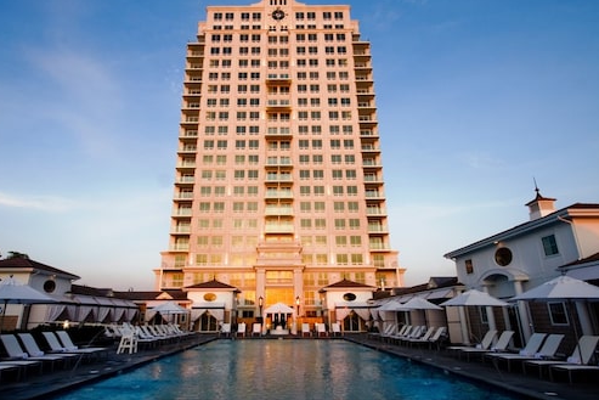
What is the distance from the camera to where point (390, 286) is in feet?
145

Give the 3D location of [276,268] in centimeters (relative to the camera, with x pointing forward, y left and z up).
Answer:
(3794, 276, -756)

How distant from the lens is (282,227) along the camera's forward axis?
144ft

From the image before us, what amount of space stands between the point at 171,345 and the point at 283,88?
41440 mm

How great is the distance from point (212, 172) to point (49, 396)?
131 ft

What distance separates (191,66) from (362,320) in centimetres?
4424

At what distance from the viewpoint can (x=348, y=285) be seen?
108ft

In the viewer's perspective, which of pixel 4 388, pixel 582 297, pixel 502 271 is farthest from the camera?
pixel 502 271

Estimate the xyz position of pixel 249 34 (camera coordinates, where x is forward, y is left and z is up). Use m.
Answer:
(53.31, 8.23, 26.80)

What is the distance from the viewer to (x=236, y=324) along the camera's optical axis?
1330 inches

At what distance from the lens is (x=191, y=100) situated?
4948 centimetres

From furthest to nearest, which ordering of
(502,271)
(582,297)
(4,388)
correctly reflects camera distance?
(502,271), (582,297), (4,388)

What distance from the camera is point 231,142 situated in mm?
46928

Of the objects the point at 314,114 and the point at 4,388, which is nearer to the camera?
the point at 4,388

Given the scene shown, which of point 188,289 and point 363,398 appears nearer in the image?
point 363,398

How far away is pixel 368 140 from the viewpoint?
1957 inches

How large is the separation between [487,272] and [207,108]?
139 feet

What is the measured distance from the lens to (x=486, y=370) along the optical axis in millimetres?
10545

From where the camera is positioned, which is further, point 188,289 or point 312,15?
point 312,15

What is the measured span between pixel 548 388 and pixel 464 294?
671cm

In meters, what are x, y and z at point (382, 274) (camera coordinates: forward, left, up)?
(44.61, -10.46, -9.46)

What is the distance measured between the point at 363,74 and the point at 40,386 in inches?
2133
